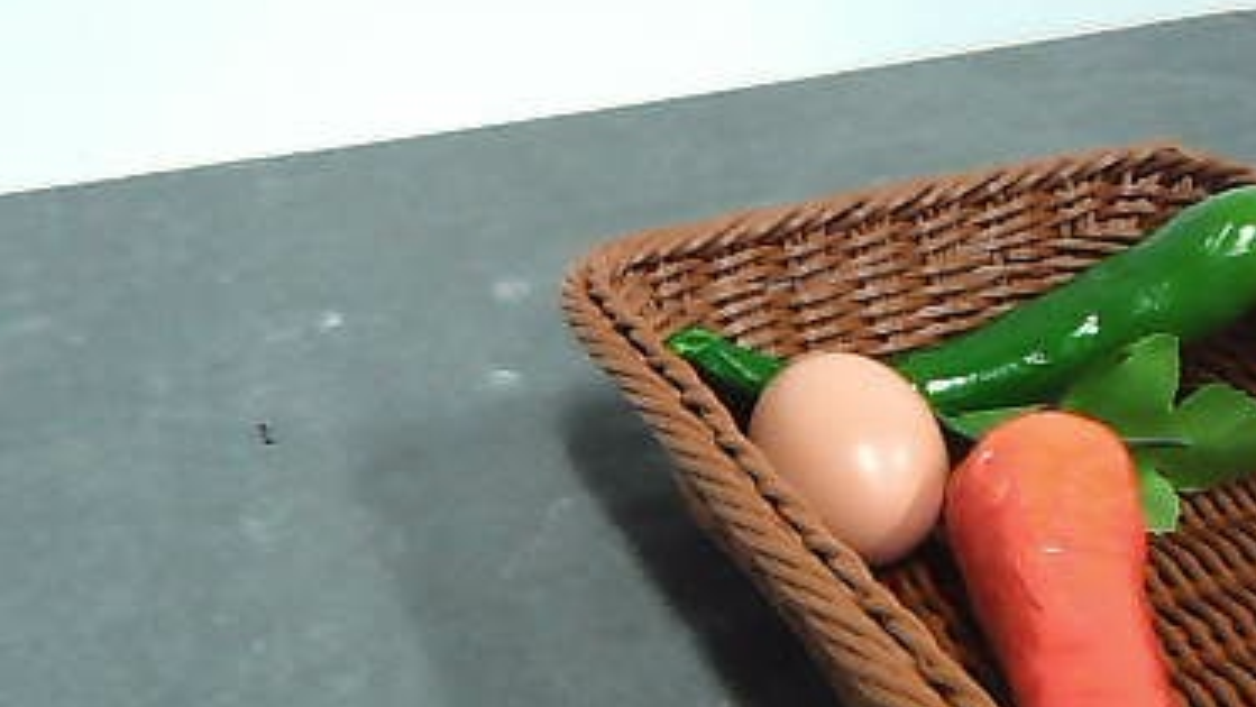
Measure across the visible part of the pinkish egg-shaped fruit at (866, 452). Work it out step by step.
Physical size ≈ 5.3 cm
Edge pixels: (782, 368), (935, 521)
Size in pixels = √((935 − 782)² + (521 − 368)²) = 216 px
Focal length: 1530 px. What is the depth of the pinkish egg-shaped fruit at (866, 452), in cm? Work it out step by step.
Distance from the camera = focal length × physical size / size in pixels = 1530 × 5.3 / 216 = 37.5 cm
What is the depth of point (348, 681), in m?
0.368
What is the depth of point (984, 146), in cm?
64.9
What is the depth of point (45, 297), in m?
0.593
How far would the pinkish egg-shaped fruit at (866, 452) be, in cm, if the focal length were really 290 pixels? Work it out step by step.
Distance from the camera = focal length × physical size / size in pixels = 290 × 5.3 / 216 = 7.1 cm
